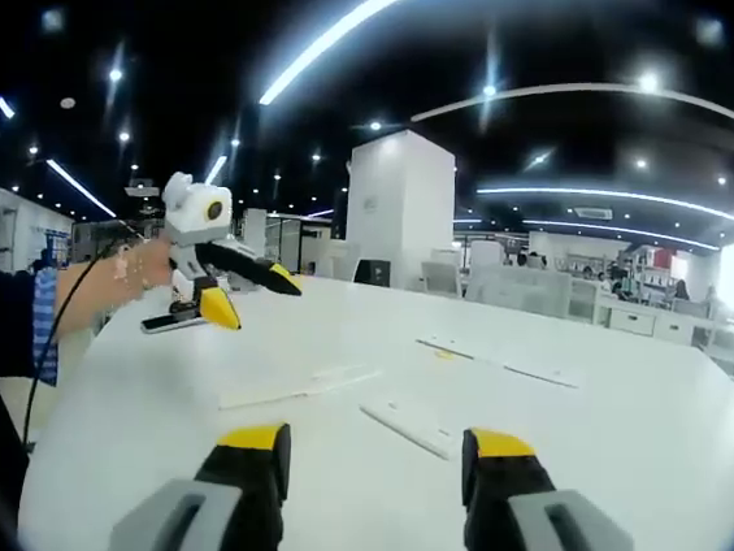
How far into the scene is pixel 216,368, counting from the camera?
0.3 m
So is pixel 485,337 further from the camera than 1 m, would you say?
No
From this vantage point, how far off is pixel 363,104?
2.7 m
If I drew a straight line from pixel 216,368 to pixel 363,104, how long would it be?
3.2 m
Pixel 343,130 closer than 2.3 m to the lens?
No
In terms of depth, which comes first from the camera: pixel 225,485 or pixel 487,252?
Pixel 225,485
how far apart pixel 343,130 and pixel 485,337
3.5 m
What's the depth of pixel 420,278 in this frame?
3.2 m
